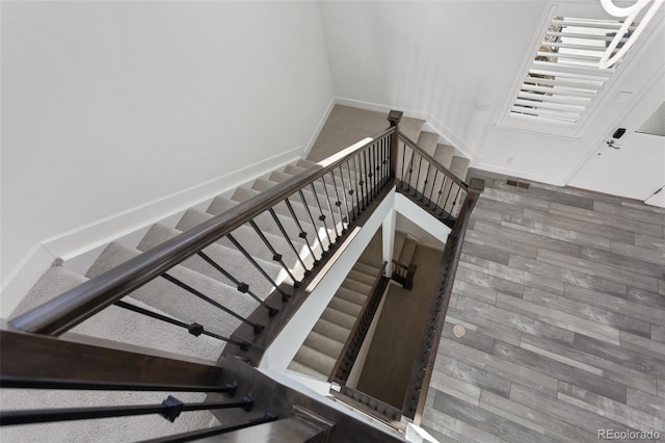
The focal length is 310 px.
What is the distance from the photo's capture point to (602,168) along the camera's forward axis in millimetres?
3947

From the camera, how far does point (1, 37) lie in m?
1.44

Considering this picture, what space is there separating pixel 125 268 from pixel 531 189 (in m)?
4.88

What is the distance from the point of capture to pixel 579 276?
355 centimetres

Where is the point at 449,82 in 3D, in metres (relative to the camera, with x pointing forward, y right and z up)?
(4.08, 1.52, 1.80)

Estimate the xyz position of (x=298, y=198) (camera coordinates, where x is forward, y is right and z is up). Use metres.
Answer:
(3.39, -0.36, 0.25)

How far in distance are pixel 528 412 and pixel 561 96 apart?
3.33 meters

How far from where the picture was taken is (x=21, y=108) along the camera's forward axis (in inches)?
62.1

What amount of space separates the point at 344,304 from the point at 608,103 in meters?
4.02

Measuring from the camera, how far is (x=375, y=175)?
2.97 m

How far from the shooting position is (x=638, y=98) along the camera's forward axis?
3271mm

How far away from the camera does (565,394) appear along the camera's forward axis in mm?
2891

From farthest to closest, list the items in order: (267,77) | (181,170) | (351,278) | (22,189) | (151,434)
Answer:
(351,278) → (267,77) → (181,170) → (22,189) → (151,434)

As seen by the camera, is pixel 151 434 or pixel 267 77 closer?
pixel 151 434

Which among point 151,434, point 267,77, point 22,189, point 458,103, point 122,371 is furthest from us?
point 458,103

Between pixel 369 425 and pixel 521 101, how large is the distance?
405 cm

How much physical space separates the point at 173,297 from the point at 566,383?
3.49 metres

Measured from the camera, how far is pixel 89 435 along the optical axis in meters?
1.23

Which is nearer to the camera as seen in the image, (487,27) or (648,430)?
(648,430)

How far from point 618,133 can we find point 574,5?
5.16 feet

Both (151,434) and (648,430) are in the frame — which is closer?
(151,434)

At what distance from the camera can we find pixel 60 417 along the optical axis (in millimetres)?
635

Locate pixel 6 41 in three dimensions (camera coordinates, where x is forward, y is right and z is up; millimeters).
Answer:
(1462, -1517, 840)
